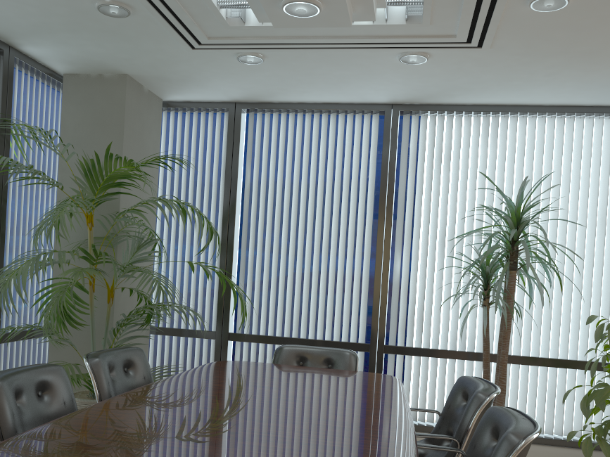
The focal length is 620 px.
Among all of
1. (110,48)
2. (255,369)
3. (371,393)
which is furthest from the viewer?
(110,48)

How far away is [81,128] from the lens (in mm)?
5504

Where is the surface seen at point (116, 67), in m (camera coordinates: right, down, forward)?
(-1.59, -1.34, 5.33)

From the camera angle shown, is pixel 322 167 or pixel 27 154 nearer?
pixel 27 154

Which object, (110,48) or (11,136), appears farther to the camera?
(11,136)

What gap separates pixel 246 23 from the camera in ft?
14.0

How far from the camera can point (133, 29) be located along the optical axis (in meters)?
4.44

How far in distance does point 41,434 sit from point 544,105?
500 cm

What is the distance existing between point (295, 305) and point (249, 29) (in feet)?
8.94

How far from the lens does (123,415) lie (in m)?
2.62

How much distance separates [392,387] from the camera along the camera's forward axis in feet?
12.2

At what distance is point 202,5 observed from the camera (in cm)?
398

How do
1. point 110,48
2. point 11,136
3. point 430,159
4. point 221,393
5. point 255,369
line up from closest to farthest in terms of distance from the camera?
point 221,393, point 255,369, point 110,48, point 11,136, point 430,159

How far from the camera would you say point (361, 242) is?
5.96 m

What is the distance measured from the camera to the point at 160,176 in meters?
6.38

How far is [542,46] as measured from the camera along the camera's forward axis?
434cm

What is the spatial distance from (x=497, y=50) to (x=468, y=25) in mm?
536

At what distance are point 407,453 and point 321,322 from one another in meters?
3.66

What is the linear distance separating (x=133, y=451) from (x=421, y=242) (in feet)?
13.8

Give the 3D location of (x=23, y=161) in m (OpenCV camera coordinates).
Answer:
(-2.37, -0.56, 5.26)

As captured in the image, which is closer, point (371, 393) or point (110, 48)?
point (371, 393)

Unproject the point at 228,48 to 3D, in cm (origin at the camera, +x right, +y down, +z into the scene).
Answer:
(-57, -132, 470)

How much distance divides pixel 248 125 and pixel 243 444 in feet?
14.4
